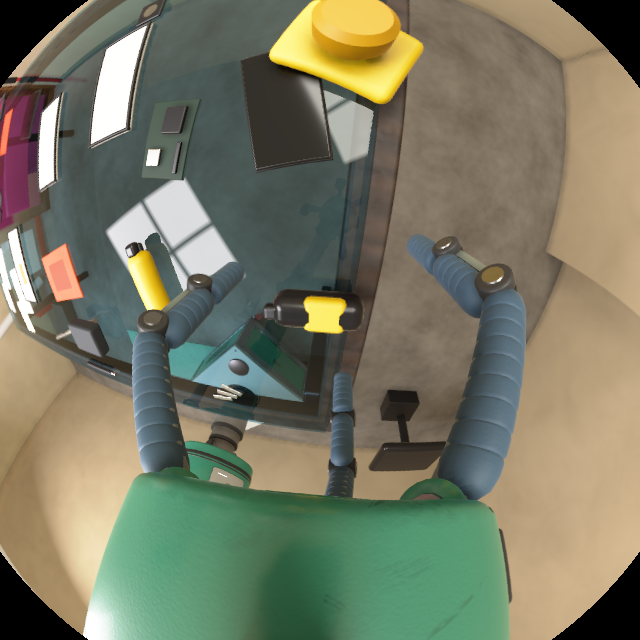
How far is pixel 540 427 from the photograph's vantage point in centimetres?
94.2

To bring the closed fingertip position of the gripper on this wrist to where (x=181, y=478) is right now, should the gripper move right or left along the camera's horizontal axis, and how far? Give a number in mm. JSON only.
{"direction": "left", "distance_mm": 28}

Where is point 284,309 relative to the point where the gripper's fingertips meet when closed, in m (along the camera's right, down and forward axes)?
(-0.055, -0.003, 0.150)

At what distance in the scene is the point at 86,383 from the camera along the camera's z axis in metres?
2.00

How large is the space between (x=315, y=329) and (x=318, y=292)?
0.05 m

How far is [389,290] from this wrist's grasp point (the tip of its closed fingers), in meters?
1.05

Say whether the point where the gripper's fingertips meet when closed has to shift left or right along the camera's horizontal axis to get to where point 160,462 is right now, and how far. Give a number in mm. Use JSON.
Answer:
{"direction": "left", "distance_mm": 51}

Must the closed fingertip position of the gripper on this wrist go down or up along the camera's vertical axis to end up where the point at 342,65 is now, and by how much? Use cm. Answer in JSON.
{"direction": "up", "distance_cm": 27.4}

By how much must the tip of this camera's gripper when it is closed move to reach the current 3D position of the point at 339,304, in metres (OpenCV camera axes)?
(0.018, -0.009, 0.142)

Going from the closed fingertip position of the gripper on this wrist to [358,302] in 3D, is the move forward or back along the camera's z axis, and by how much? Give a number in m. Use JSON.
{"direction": "forward", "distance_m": 0.150}

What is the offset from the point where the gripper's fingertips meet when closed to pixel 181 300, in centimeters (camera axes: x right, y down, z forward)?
(-7.6, 0.1, -6.3)

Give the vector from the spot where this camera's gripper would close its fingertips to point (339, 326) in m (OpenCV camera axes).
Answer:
(0.019, 0.020, 0.157)

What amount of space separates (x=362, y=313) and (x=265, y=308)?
133 millimetres

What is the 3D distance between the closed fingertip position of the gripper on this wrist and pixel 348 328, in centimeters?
16.3

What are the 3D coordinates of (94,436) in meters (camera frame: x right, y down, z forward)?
(-2.409, 1.244, 1.498)

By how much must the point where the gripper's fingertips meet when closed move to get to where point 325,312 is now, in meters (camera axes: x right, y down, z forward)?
(0.000, 0.001, 0.146)

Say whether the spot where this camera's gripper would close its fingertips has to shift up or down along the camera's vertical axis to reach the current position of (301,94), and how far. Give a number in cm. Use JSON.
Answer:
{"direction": "up", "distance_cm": 26.4}

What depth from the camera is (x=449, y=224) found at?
37.03 inches

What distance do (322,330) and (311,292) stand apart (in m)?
0.06

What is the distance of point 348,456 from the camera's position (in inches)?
5.30
